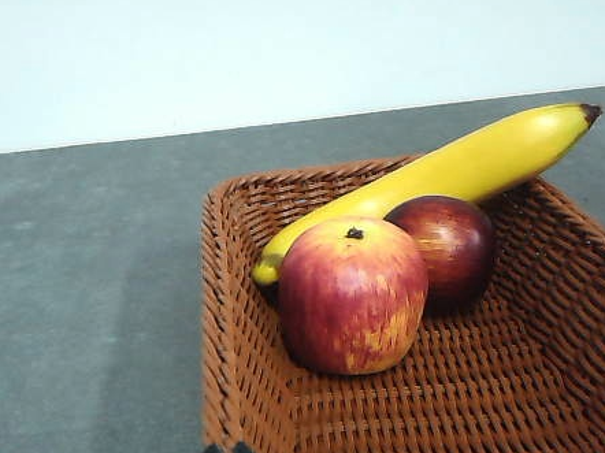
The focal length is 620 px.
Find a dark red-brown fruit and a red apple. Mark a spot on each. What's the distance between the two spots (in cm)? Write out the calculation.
Dark red-brown fruit: pixel (444, 248), depth ≈ 31.0 cm
Red apple: pixel (351, 293), depth ≈ 26.9 cm
Offset in the image plane ≈ 5.9 cm
Depth offset = 31.0 - 26.9 = 4.1 cm
Distance = √(offset in the image plane² + depth offset²) = √(5.9² + 4.1²) = 7.2 cm
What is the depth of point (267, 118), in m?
0.70
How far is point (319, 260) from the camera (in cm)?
27.8
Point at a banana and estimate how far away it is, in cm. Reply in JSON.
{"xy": [437, 175], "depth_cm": 35.4}
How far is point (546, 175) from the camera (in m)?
0.51
